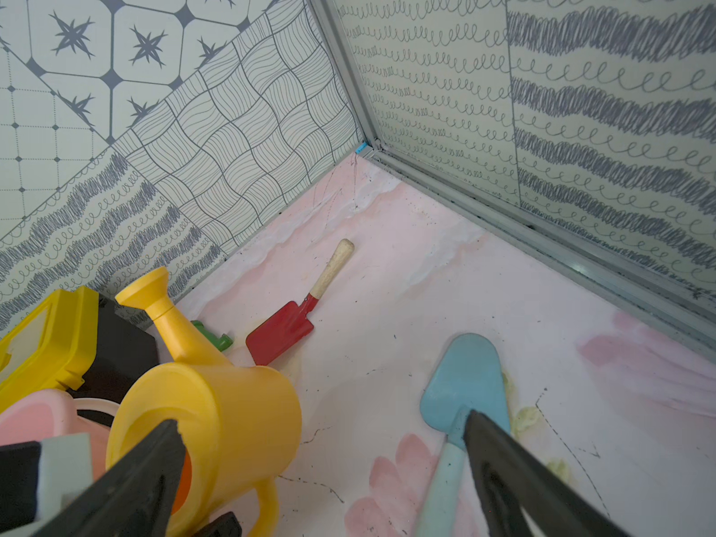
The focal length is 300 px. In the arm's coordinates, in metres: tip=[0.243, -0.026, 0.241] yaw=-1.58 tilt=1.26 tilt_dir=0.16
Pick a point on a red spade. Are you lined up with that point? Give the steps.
Red spade: pixel (280, 332)
Going straight down, the gripper lands at: (452, 513)
Offset right in the image ≈ -0.179 m
Offset up in the image ≈ 0.197 m
Image right, in the arm's axes = (cos(yaw), sin(yaw)) = (cos(-1.58), sin(-1.58)) = (-0.009, -1.000)
Image up, in the arm's axes = (-sin(yaw), cos(yaw)) = (1.000, -0.009)
Move = offset right × image right + offset up × image up = -0.179 × (-0.009, -1.000) + 0.197 × (1.000, -0.009) = (0.199, 0.177) m
Target = tip + move = (0.243, -0.026) + (0.199, 0.177) = (0.442, 0.151) m
Distance to move = √(0.199² + 0.177²) = 0.266 m
Lined up (within 0.02 m)? 0.266 ≥ 0.02, so no
